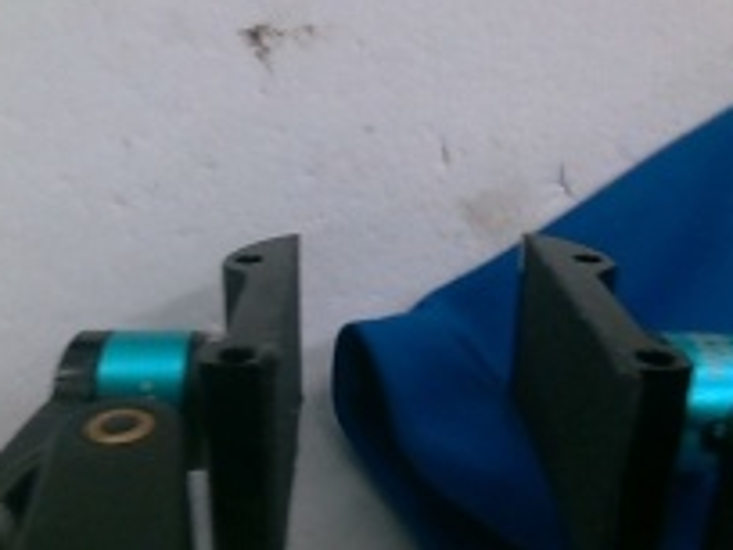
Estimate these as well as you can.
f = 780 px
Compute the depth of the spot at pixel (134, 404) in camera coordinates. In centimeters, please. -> Around 7.2 cm.
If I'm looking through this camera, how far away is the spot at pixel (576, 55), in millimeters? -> 148 mm or so.
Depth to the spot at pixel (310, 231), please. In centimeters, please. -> About 12.4 cm from the camera.
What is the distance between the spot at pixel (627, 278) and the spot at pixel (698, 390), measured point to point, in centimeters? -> It's about 3.6 cm.
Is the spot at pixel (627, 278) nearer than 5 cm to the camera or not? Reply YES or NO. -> NO
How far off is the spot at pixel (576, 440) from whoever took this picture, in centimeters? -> Maybe 8.4 cm.
